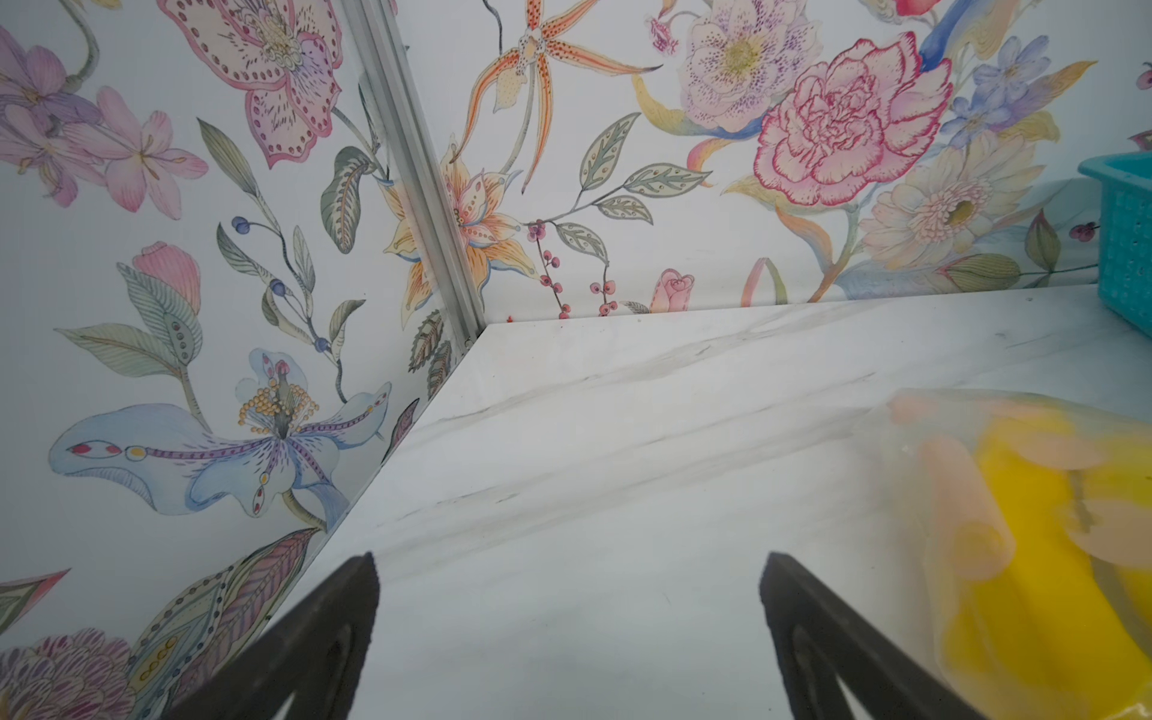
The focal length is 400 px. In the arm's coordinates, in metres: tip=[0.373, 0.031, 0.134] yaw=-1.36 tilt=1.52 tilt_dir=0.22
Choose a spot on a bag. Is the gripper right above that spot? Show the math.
Bag: at (973, 498)
Going straight down, the gripper lands: below the image
Offset right in the image ≈ 0.142 m
Offset up in the image ≈ 0.046 m
Image right, in the arm's axes = (cos(yaw), sin(yaw)) = (cos(-1.36), sin(-1.36)) = (0.209, -0.978)
Image up, in the arm's axes = (-sin(yaw), cos(yaw)) = (0.978, 0.209)
Move = offset right × image right + offset up × image up = 0.142 × (0.209, -0.978) + 0.046 × (0.978, 0.209) = (0.075, -0.129) m
New position = tip + move = (0.373, 0.031) + (0.075, -0.129) = (0.448, -0.098) m
Length of the move = √(0.075² + (-0.129)²) = 0.149 m
Lined up (within 0.02 m)? 0.149 ≥ 0.02, so no
